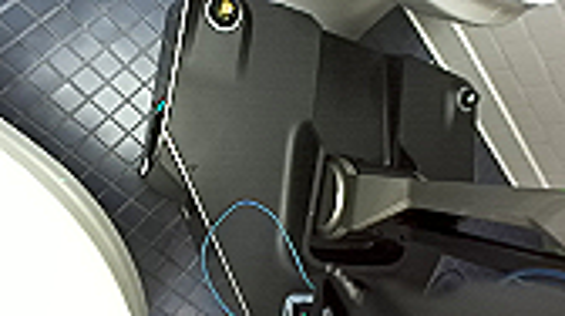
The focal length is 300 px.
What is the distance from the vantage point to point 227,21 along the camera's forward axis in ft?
1.44

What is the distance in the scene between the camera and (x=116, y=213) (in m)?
0.64

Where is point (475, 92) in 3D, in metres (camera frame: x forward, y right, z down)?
(0.634, 0.419, -0.157)

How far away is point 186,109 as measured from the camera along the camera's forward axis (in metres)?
0.41

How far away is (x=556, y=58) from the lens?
768 millimetres

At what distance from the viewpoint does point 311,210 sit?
44.1cm

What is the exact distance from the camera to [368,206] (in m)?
0.38

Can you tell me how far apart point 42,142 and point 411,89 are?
0.73 m

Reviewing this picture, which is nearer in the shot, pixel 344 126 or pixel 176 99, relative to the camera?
pixel 176 99

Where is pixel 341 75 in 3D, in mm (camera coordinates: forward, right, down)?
(575, 121, -173)

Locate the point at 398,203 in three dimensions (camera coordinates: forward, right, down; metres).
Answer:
(0.347, 0.139, 0.043)

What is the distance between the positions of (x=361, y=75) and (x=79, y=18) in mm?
587

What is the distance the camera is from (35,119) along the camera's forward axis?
58.4 centimetres

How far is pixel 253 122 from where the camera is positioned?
1.479ft

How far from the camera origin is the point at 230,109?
17.28 inches

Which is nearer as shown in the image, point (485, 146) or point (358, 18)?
point (358, 18)

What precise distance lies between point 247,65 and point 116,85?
35.3cm

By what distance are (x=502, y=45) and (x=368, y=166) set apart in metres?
0.73

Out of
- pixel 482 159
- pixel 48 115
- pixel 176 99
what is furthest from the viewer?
pixel 482 159

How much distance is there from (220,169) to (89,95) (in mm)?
400

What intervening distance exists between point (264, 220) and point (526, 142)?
3.442 feet

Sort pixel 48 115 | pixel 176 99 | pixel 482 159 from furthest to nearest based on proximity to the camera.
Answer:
pixel 482 159, pixel 48 115, pixel 176 99

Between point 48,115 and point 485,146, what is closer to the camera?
point 48,115
